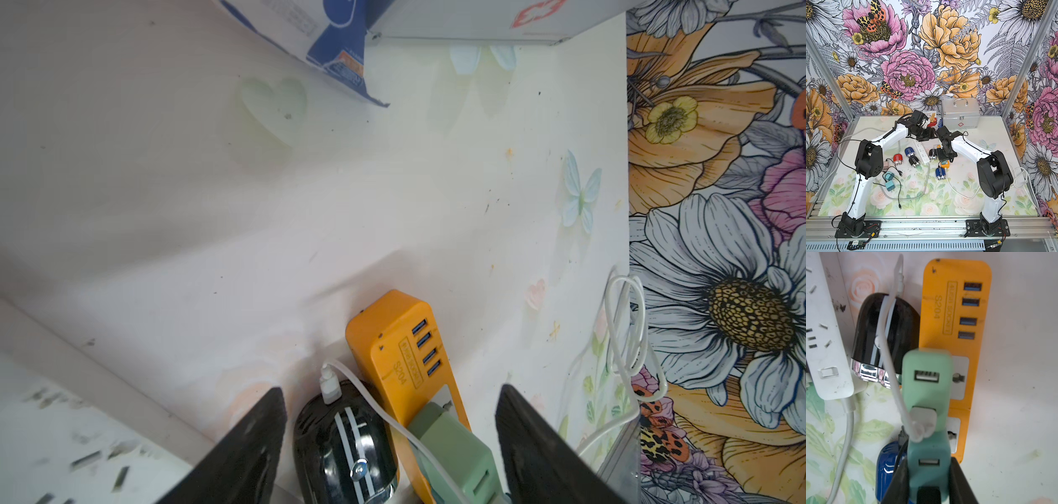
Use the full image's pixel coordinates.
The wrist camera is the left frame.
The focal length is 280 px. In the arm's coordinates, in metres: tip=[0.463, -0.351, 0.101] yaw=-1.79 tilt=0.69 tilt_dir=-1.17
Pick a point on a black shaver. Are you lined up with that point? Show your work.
Black shaver: pixel (344, 445)
Going straight down, the gripper lands at: (310, 322)
Gap right in the image ≈ 0.008 m
Gap up in the image ≈ -0.060 m
Image right, in the arm's axes = (cos(yaw), sin(yaw)) = (cos(-1.79), sin(-1.79)) = (-0.217, -0.976)
Image up, in the arm's axes = (-sin(yaw), cos(yaw)) = (0.976, -0.217)
Move = gap right × image right + gap up × image up = 0.008 × (-0.217, -0.976) + (-0.060) × (0.976, -0.217) = (-0.060, 0.005) m
New position = tip + move = (0.463, -0.351) + (-0.060, 0.005) = (0.403, -0.346) m
Length of the move = √((-0.060)² + 0.005²) = 0.060 m
Lined up (within 0.02 m)? 0.060 ≥ 0.02, so no
